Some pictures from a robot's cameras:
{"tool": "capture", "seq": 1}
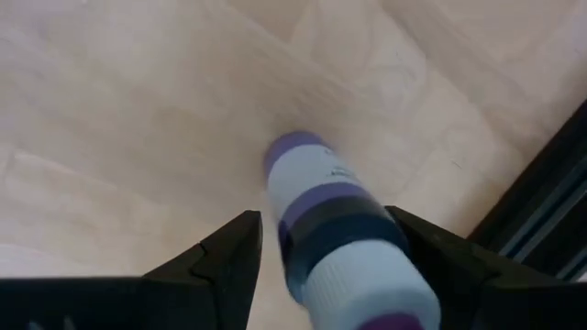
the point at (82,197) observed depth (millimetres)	133
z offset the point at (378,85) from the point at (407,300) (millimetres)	75
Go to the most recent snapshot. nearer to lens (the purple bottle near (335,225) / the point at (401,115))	purple bottle near (335,225)
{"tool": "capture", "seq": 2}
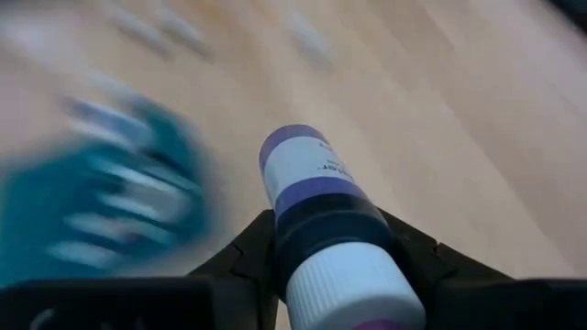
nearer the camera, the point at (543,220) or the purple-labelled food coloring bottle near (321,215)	purple-labelled food coloring bottle near (321,215)
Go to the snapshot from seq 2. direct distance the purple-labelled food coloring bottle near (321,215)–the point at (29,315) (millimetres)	55
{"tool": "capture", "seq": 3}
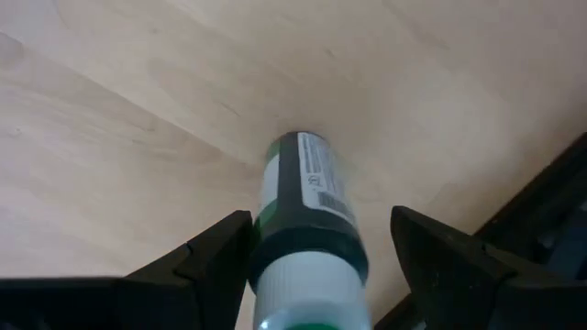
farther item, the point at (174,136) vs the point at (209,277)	point at (174,136)
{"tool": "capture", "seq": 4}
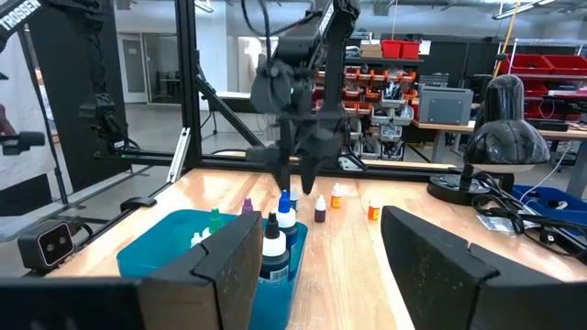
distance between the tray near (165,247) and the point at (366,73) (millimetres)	2144
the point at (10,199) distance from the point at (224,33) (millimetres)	3654
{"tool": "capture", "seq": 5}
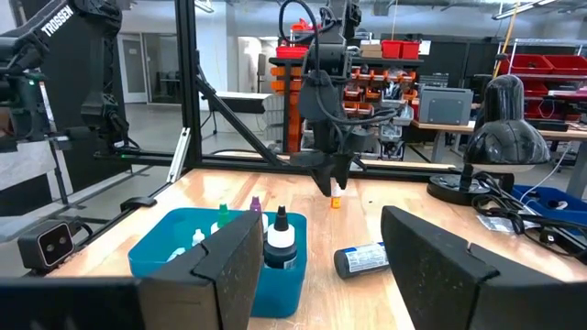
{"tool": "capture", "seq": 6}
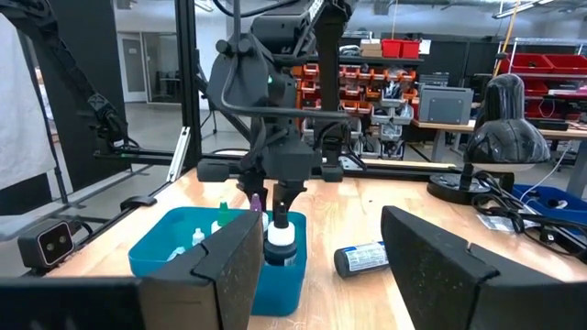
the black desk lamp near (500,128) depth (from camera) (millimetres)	500
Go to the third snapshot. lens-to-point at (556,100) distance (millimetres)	149
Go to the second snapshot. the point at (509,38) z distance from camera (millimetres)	330
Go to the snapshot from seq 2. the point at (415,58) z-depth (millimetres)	329
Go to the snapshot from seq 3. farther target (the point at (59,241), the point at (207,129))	point at (59,241)
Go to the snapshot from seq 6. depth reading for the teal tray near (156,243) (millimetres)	355
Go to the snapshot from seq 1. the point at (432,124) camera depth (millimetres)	150
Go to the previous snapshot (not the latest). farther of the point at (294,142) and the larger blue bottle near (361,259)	point at (294,142)
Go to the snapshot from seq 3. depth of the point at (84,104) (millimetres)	142
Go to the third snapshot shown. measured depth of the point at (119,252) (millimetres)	180
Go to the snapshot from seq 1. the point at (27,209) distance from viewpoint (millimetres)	130
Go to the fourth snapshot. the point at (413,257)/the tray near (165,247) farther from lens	tray near (165,247)
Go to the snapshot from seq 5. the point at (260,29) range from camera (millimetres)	4714
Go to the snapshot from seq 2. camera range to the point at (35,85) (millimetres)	400
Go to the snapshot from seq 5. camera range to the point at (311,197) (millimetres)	644
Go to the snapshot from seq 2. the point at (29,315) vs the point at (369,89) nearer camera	point at (29,315)
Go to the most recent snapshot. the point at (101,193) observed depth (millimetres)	2685
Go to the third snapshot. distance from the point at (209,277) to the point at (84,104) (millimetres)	127
